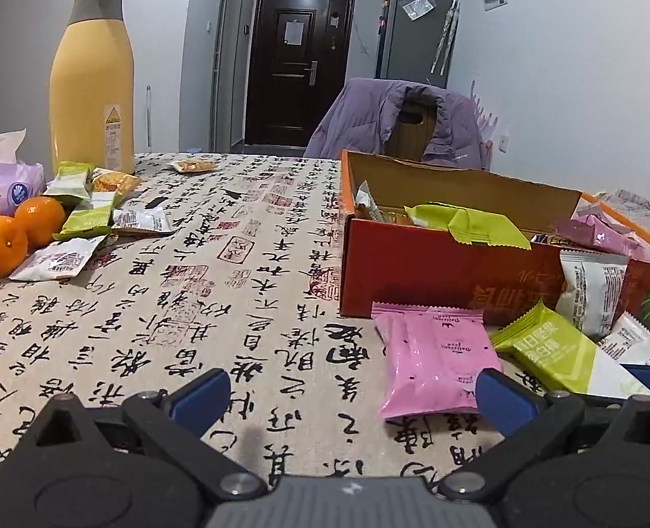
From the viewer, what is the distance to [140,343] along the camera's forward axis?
21.2 cm

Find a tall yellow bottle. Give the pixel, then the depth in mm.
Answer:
(92, 78), 414 mm

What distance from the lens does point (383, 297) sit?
0.248 metres

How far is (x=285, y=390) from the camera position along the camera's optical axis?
19.3 centimetres

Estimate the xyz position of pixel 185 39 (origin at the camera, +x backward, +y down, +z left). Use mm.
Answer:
(-2257, -1576, 1006)

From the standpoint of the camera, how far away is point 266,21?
12.980 feet

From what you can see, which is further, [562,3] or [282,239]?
[562,3]

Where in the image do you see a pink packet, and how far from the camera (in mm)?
(434, 362), 190 mm

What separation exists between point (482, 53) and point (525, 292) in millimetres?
2453

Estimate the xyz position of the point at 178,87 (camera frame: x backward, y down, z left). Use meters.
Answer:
(-2.367, -1.238, 1.040)

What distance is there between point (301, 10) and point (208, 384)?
4.905m

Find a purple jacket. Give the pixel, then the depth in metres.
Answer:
(452, 124), 1.172 metres

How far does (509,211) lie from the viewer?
44.7 centimetres

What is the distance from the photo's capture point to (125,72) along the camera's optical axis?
456 millimetres

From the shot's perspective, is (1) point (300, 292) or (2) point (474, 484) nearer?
(2) point (474, 484)

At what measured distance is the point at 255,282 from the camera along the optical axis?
11.31 inches

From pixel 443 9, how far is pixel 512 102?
141.3cm

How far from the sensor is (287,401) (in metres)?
0.186

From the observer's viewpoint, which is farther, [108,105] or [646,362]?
[108,105]

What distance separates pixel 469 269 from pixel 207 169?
0.459 meters
